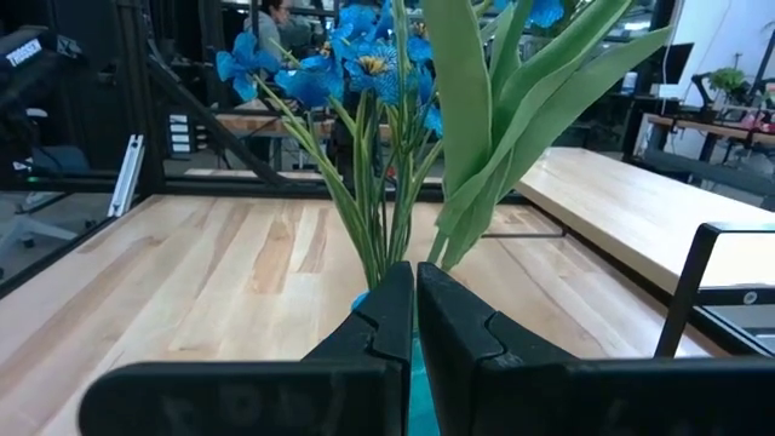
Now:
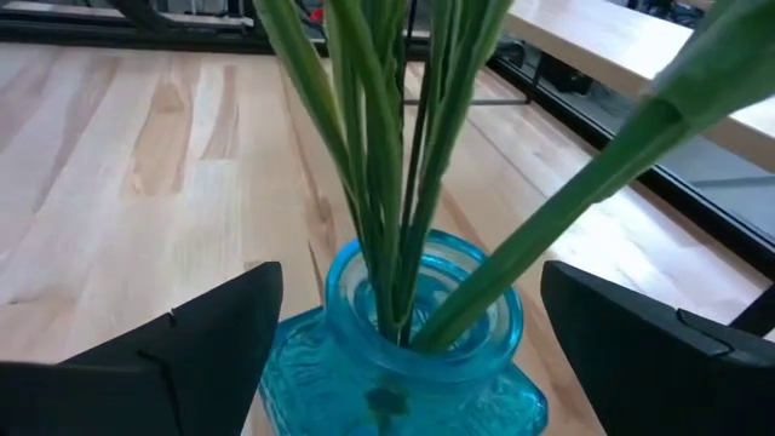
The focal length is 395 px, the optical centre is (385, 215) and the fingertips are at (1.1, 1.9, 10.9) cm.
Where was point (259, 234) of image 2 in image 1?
[330, 322]
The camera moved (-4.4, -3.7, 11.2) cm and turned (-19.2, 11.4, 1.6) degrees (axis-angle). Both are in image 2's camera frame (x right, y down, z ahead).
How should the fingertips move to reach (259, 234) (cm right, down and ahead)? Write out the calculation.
Same point in image 1: (330, 322)
Lens distortion: small
Without the rotation = (330, 322) rotated by (19.2, -11.4, -1.6) degrees = (250, 191)
Disparity in y = 191 − 234 = -43 px
Pixels from centre = 191 − 215 = -24 px
Depth = (focal length × move down − pixels from centre × move ahead) / disparity = (395 × (-3.7) − (-24) × 11.2) / (-43) = (-1461.5 − (-268.8)) / (-43) = -1192.7 / (-43) = 27.7 cm
Right of the camera = (x − centre x) × depth / focal length = (259 − 385) × 27.7 / 395 = -8.8 cm
Down from the camera = (y − centre y) × depth / focal length = (234 − 215) × 27.7 / 395 = 1.3 cm
Offset = (right, down, depth) − fingertips = (-8.8, 1.3, 27.7) − (1.1, 1.9, 10.9) = (-9.9, -0.6, 16.8) cm
Between the fingers? no
